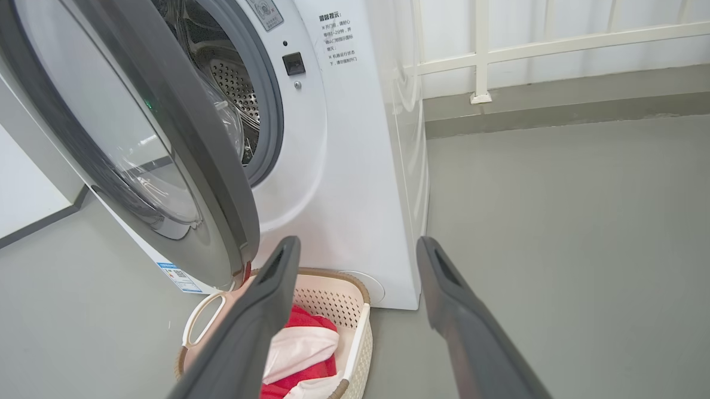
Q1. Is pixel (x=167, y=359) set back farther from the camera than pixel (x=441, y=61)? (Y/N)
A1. N

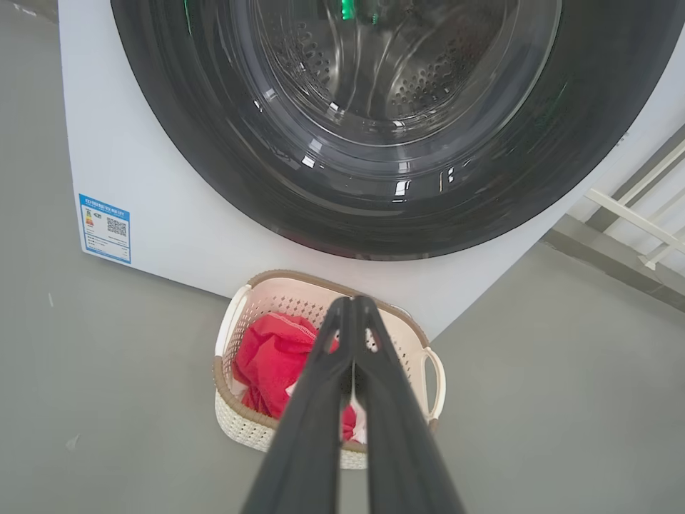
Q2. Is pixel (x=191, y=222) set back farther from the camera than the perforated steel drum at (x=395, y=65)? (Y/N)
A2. Y

